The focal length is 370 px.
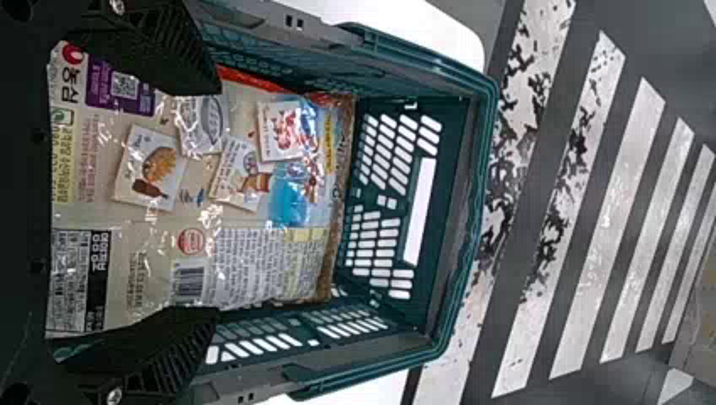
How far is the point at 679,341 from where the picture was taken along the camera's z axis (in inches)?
185.30

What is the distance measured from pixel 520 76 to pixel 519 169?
0.46m

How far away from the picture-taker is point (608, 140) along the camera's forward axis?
2.38 metres

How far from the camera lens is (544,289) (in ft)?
7.60

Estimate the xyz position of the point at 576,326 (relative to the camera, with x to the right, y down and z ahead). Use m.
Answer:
(1.650, 0.952, 2.742)

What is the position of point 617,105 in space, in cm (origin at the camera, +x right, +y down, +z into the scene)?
(167.4, -61.8, 234.6)

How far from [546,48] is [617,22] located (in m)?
0.74

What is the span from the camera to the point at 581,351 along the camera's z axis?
290.9 centimetres

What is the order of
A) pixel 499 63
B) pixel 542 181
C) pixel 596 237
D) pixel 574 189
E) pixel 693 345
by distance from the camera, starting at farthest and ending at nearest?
pixel 693 345
pixel 596 237
pixel 574 189
pixel 542 181
pixel 499 63

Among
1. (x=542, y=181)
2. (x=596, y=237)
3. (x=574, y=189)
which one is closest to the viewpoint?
(x=542, y=181)

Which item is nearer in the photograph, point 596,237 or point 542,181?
point 542,181

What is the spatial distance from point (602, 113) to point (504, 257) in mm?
1152

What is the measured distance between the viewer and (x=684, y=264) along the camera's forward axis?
412.8cm

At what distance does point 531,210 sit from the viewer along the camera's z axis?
6.632 feet

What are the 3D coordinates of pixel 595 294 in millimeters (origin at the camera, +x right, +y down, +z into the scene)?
(1832, 726, 2807)

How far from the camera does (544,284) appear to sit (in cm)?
230.2

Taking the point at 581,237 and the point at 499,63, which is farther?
the point at 581,237

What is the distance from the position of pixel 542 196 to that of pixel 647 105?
135.3 cm

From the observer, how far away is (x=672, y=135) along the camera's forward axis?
304.0 centimetres

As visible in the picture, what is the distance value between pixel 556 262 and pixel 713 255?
4121 millimetres

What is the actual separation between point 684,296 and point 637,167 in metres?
2.91

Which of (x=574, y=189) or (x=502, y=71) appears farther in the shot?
(x=574, y=189)

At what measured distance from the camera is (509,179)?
1.84 metres
